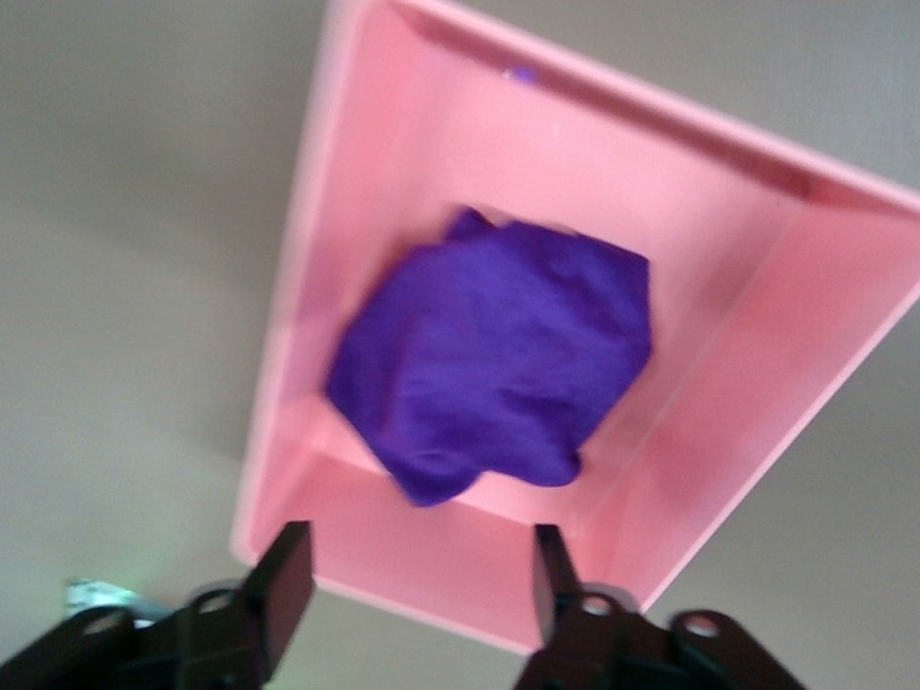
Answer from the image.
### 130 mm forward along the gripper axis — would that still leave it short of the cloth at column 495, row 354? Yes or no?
yes

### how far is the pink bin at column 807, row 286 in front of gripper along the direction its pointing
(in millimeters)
About 122 mm.

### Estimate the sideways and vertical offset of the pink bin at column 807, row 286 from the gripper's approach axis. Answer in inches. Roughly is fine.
To center the pink bin at column 807, row 286 on the tool axis, the gripper moves 7 in to the right and 3 in up.

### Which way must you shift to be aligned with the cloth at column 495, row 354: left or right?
Right!

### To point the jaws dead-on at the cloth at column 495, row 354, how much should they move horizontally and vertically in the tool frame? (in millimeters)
To center the cloth at column 495, row 354 on the tool axis, the gripper moves 31 mm to the right and 36 mm up.

